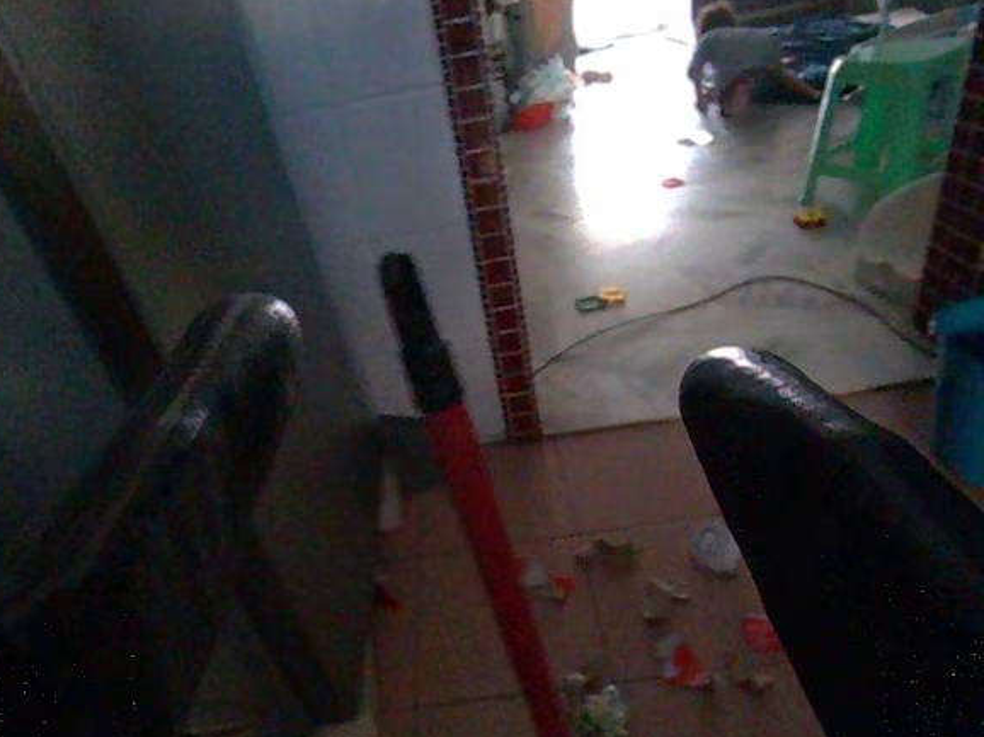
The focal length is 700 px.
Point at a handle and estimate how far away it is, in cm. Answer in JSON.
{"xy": [463, 499], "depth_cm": 32.9}
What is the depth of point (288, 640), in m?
0.811
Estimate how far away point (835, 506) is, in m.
0.071
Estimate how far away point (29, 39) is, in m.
0.499
